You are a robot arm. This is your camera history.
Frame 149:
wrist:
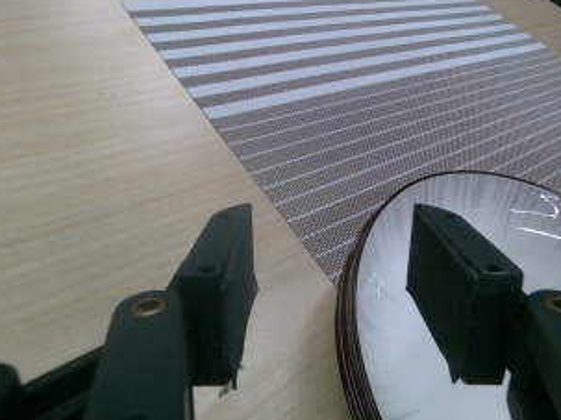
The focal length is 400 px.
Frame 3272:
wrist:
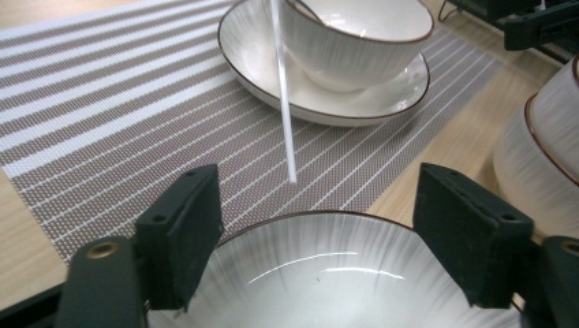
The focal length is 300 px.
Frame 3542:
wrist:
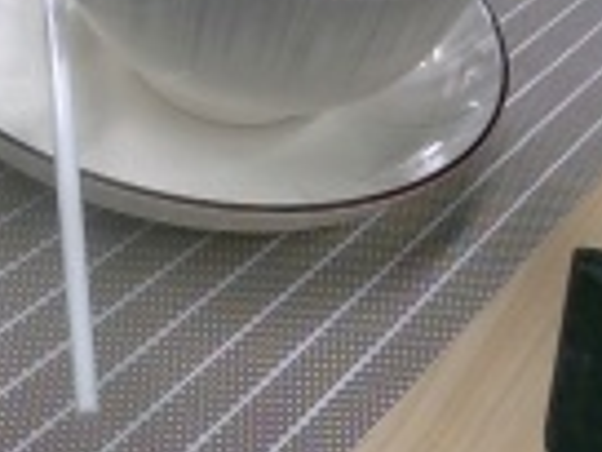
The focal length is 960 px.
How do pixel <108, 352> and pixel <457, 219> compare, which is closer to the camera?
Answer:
pixel <108, 352>
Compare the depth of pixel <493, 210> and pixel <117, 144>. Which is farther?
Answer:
pixel <493, 210>
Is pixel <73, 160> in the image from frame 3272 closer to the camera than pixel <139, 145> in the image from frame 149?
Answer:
yes
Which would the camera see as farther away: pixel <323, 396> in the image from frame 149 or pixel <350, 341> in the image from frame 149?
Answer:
pixel <323, 396> in the image from frame 149
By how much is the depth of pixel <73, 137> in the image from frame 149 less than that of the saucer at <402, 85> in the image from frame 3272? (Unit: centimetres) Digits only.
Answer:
3.6
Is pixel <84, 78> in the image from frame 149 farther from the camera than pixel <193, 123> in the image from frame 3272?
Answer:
yes
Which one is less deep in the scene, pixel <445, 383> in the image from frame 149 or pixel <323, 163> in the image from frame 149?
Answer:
pixel <445, 383> in the image from frame 149
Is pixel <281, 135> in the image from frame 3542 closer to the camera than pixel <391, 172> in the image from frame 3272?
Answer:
no
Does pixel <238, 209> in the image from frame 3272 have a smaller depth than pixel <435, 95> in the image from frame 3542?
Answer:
yes
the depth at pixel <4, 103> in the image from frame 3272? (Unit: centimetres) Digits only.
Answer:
19.6
